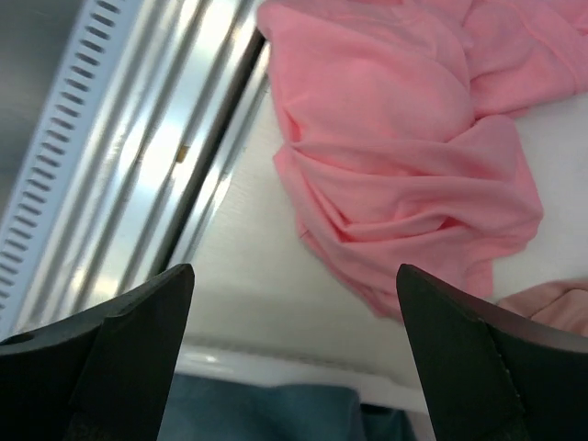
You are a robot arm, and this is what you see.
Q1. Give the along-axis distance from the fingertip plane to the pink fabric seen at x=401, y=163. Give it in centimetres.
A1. I'd say 8.2 centimetres.

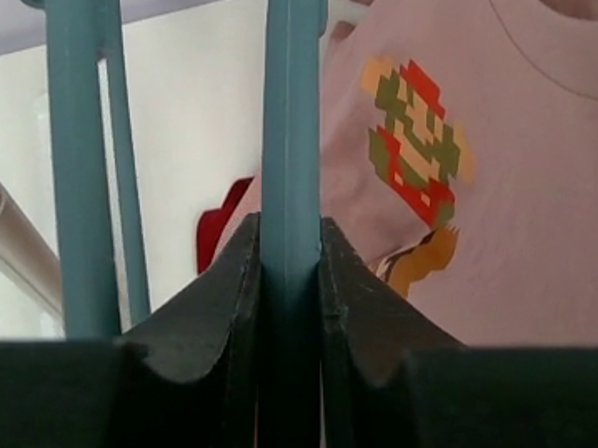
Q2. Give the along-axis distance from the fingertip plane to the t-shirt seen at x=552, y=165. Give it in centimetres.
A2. I'd say 5.0 centimetres.

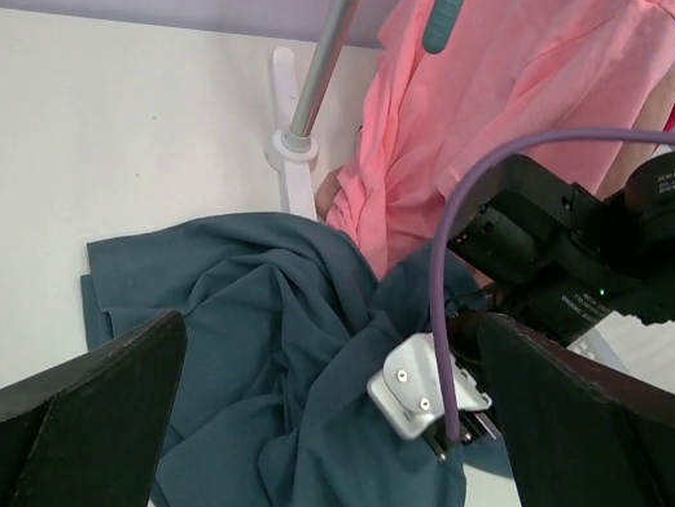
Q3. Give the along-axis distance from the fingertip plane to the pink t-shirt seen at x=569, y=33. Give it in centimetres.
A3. I'd say 28.1 centimetres.

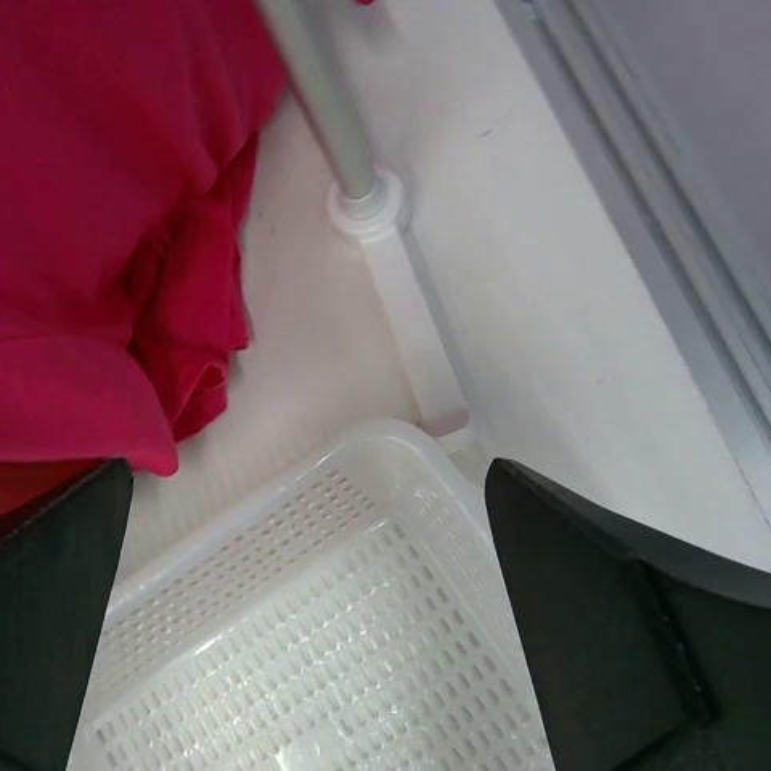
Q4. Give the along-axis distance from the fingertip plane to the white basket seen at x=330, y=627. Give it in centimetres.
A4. I'd say 6.5 centimetres.

